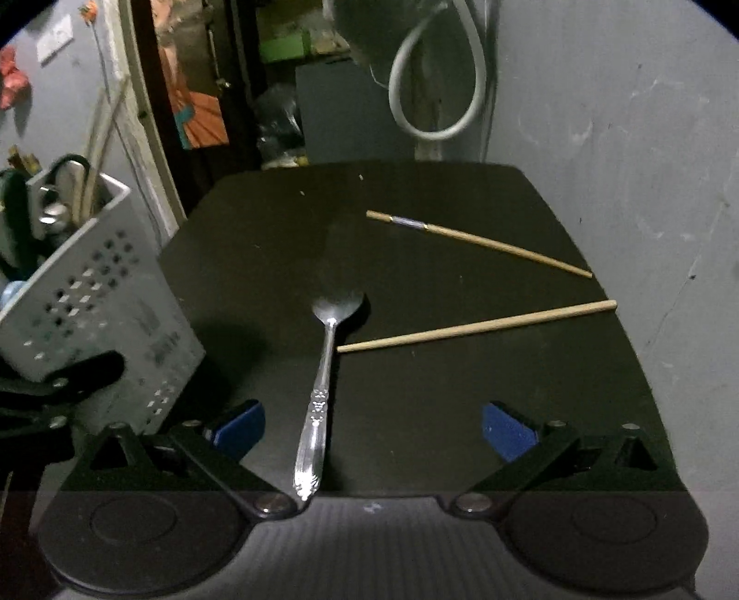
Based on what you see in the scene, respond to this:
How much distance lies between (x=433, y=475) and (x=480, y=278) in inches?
7.06

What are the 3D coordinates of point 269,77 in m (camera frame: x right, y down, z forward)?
(-0.606, -1.407, 1.536)

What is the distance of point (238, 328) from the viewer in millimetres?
268

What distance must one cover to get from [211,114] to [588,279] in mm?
1739

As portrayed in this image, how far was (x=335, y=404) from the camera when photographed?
21.7 cm

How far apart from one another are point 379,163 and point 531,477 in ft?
1.652

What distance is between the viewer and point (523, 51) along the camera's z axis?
35.9cm

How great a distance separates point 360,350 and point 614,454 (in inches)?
7.63

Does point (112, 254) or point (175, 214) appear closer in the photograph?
point (112, 254)

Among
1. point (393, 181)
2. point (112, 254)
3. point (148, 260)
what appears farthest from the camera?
point (393, 181)

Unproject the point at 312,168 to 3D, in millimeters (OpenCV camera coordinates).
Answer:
(-96, -238, 489)

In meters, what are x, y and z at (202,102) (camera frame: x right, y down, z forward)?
(-0.841, -1.074, 1.265)

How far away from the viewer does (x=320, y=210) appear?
0.392 metres

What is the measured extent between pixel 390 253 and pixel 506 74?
441 millimetres

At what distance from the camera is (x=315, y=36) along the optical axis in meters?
1.386

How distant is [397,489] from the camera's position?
0.176 metres

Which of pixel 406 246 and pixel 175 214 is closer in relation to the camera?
pixel 406 246

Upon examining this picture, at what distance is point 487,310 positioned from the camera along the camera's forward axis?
26.6cm

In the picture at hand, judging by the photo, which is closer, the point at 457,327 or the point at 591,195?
the point at 457,327

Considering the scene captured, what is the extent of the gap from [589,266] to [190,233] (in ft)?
1.541

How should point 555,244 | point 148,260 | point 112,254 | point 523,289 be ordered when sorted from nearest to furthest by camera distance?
point 112,254 → point 148,260 → point 523,289 → point 555,244

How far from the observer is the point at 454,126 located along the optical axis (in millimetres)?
599

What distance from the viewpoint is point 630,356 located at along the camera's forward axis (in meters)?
0.223
